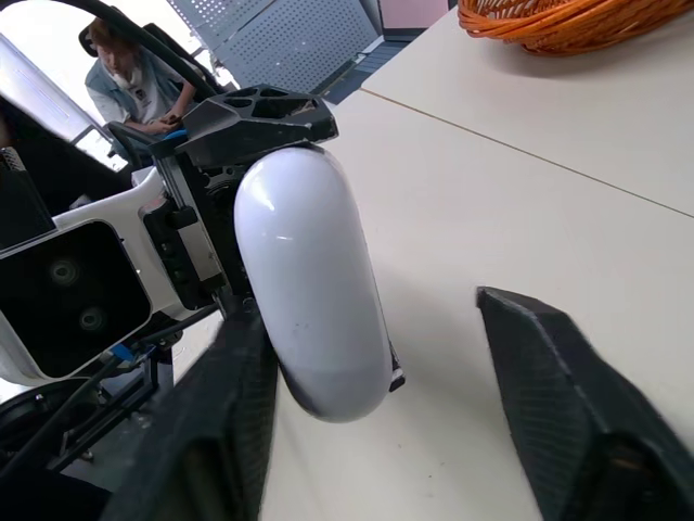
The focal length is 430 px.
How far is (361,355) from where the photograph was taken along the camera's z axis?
2.99 inches

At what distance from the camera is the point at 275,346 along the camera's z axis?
0.079m

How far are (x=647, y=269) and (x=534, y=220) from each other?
0.268 ft

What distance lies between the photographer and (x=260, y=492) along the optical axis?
0.074m

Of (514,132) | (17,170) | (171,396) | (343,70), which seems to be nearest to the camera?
(171,396)

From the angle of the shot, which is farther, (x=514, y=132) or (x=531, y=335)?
(x=514, y=132)

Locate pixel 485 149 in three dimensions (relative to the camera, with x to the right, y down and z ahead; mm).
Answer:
(122, -103, 381)

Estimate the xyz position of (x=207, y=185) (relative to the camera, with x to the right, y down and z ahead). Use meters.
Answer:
(-0.045, -0.025, 0.135)

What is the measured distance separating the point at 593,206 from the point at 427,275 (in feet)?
0.401

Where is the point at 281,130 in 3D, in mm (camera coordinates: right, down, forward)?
(-14, -26, 84)

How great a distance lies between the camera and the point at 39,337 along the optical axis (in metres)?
0.124

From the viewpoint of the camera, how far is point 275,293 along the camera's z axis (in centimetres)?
7.3

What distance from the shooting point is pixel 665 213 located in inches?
10.05

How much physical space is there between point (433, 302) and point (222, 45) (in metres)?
1.153

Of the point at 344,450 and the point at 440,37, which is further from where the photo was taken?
the point at 440,37

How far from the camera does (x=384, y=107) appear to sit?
0.537 m

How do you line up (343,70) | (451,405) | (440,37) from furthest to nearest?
(343,70) → (440,37) → (451,405)

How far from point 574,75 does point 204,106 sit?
0.373 metres

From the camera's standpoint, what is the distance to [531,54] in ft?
1.397

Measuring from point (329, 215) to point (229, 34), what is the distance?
4.282 feet

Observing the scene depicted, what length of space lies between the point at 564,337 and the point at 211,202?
109 mm

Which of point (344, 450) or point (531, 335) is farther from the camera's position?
point (344, 450)

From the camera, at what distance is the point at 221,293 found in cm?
14.8
